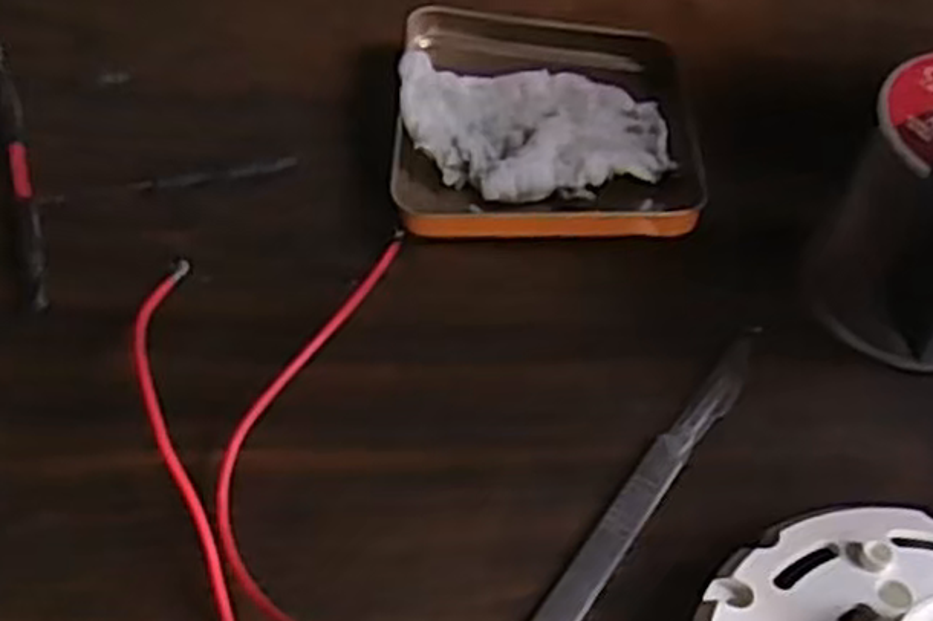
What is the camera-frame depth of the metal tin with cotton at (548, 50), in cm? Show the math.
Opposite edges: (393, 134), (698, 134)
True size parallel to the image plane ≈ 10.1 cm
Size in pixels = 698 − 393 = 305 px
Focal length ≈ 1070 px
Depth = focal length × true size / size in pixels = 1070 × 10.1 / 305 = 35.4 cm
